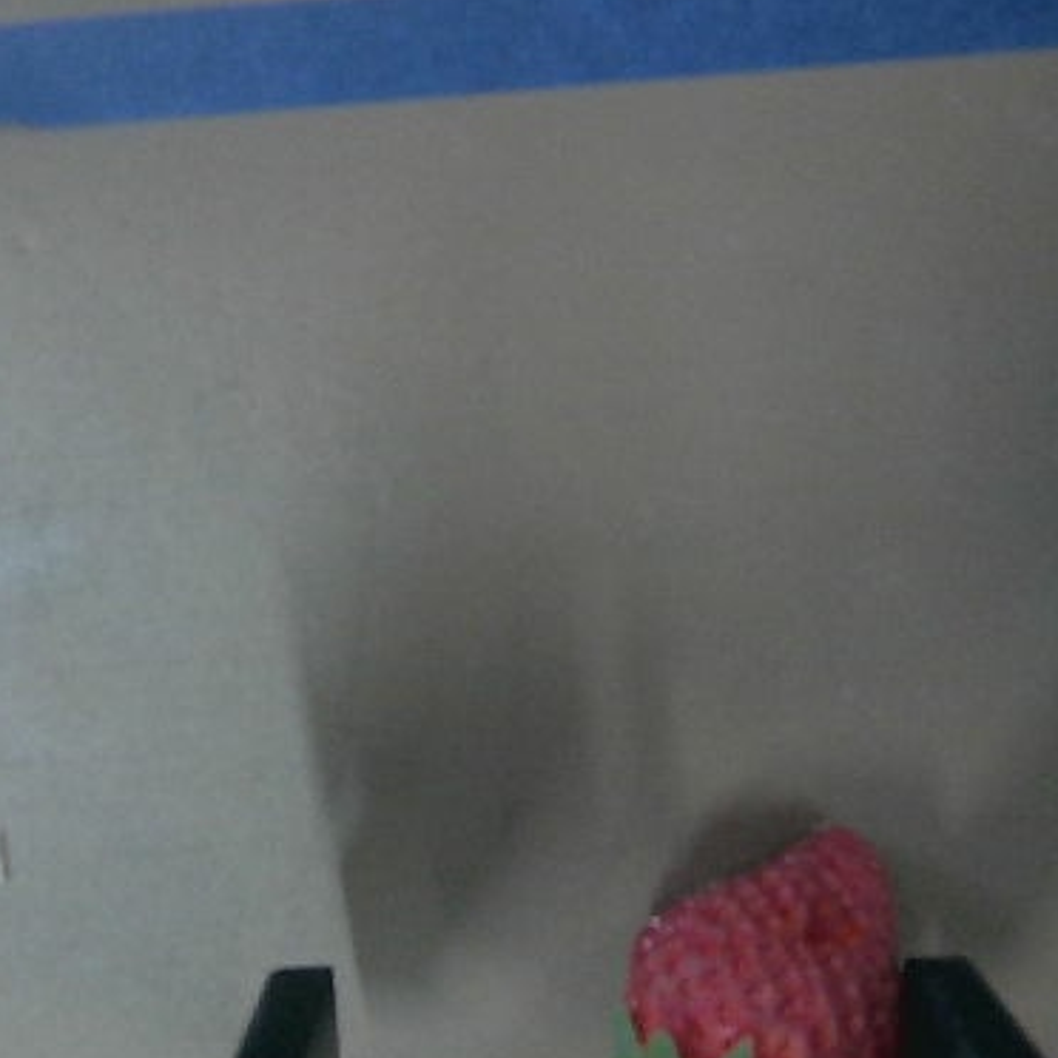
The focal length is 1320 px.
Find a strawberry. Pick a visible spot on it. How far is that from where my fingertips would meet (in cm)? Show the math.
Where the fingertips would meet: pixel (616, 1026), depth: about 16.0 cm
Strawberry: pixel (760, 988), depth: about 13.5 cm
Forward = object depth - fingertip depth = 13.5 - 16.0 = -2.5 cm
Right of the fingertips: about 1.3 cm
Down from the fingertips: about -1.3 cm
Total distance = sqrt(forward^2 + right^2 + down^2) = sqrt((-2.5)^2 + 1.3^2 + (-1.3)^2) = 3.1 cm
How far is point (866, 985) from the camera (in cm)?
14.0
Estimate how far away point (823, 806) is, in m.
0.154
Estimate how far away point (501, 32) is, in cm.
12.9
